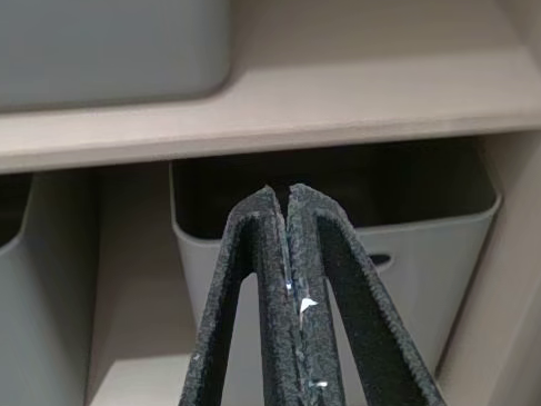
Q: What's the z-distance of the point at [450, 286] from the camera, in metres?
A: 0.613 metres
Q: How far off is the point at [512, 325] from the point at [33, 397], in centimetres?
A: 44.5 centimetres
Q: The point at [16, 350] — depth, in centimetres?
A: 62.1 centimetres
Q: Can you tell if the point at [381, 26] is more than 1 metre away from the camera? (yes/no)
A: No
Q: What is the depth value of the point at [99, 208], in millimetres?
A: 965 millimetres
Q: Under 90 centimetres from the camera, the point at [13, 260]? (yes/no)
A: Yes
